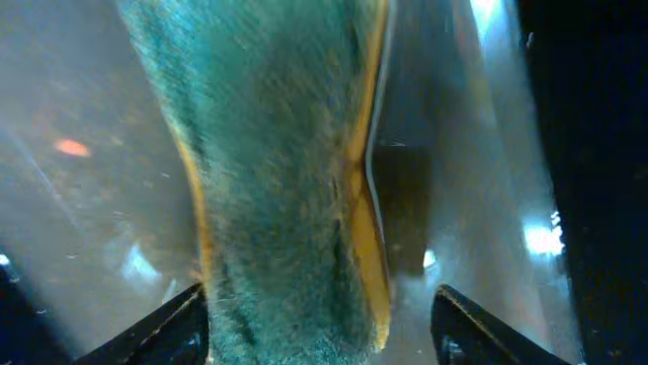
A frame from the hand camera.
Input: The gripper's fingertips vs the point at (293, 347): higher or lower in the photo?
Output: The gripper's fingertips are higher in the photo.
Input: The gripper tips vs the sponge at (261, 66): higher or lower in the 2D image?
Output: The gripper tips are lower in the 2D image.
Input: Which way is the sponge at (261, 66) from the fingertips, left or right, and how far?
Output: From here, 1.3cm left.
